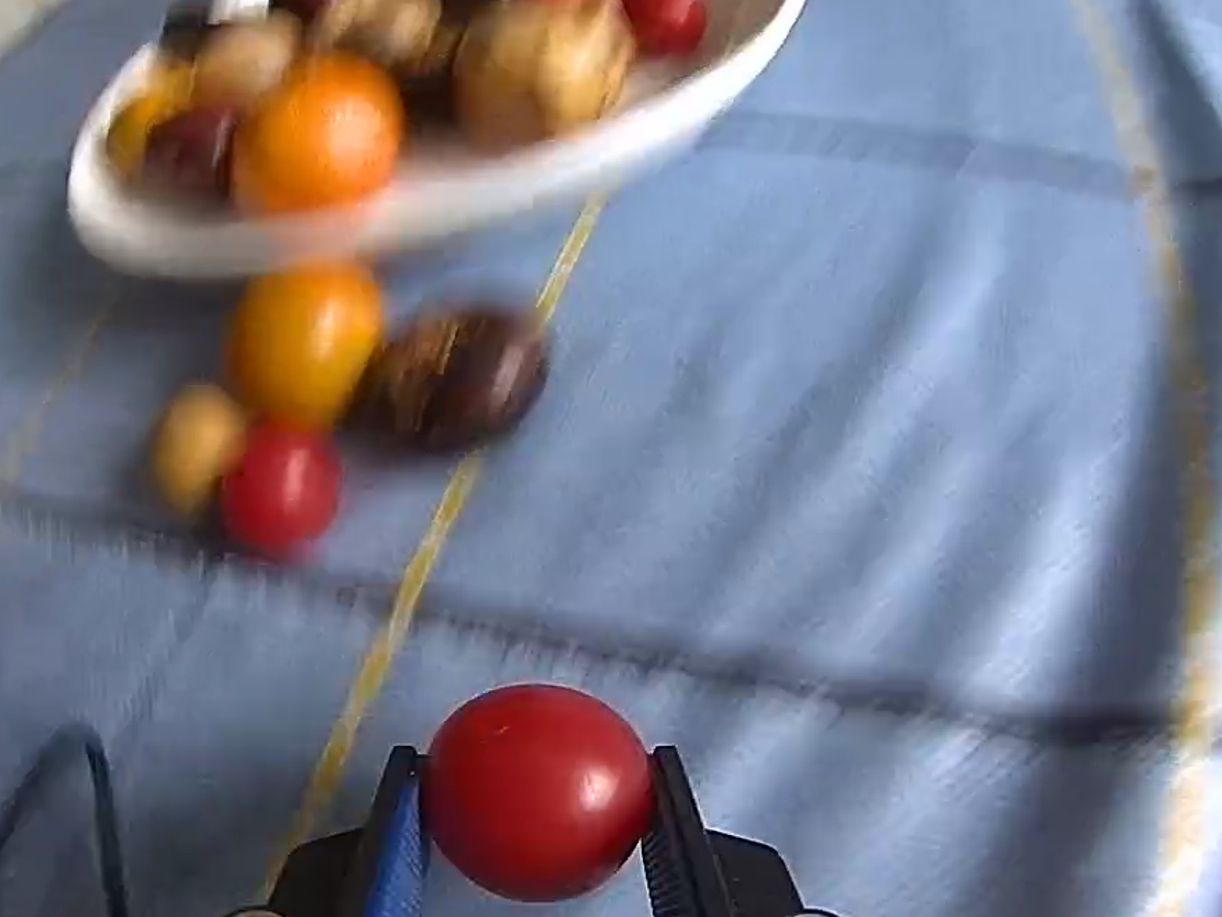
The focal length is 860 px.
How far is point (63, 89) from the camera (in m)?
0.39
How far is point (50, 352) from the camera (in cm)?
25.7
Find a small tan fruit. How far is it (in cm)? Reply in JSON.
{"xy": [196, 447], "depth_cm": 18.3}
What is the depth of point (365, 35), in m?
0.24
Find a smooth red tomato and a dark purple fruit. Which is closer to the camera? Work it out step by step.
Smooth red tomato: pixel (537, 792), depth ≈ 10.6 cm
Dark purple fruit: pixel (458, 381), depth ≈ 17.4 cm
Comparison: 10.6 < 17.4
Closer to the camera: smooth red tomato
